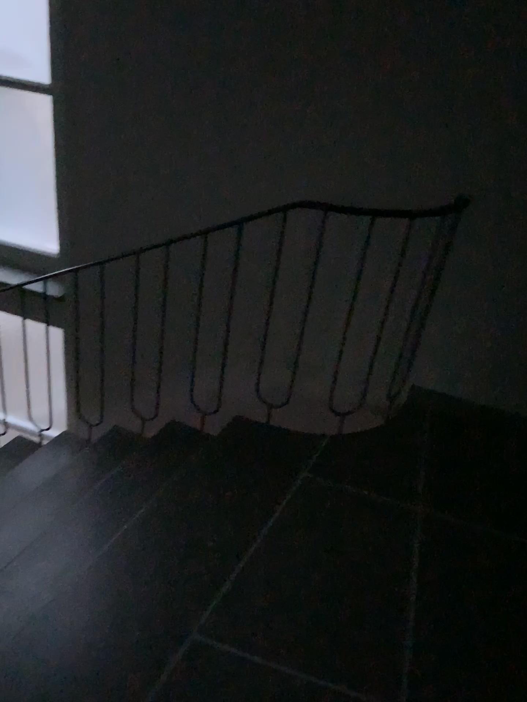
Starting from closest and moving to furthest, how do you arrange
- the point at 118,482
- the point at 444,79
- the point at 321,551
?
1. the point at 321,551
2. the point at 444,79
3. the point at 118,482

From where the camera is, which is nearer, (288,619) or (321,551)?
(288,619)

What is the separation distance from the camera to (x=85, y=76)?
2.47 metres

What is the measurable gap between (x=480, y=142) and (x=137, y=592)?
73.0 inches

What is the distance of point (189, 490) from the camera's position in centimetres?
195

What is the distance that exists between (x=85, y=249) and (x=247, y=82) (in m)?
1.15

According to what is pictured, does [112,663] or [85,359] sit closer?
[112,663]

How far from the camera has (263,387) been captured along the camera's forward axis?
276 centimetres

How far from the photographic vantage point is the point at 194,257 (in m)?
2.63

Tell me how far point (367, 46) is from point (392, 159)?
397 millimetres

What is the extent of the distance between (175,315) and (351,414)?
0.96 m

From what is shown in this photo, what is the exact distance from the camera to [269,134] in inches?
90.8

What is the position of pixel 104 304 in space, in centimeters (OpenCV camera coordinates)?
(-80, -20, 294)

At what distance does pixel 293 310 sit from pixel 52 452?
1.30 metres

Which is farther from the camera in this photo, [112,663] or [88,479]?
[88,479]

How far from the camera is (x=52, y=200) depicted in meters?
3.09

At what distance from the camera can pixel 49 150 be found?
3.01 meters

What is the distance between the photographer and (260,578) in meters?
1.67

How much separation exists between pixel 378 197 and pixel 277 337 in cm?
75

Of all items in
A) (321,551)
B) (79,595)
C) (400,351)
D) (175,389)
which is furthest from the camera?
(175,389)

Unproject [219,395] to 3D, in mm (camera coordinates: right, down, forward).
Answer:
(-190, 228, 2582)

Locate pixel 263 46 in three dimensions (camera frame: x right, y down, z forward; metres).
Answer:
(0.00, -1.11, 2.17)

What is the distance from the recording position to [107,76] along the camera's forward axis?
2.42 m
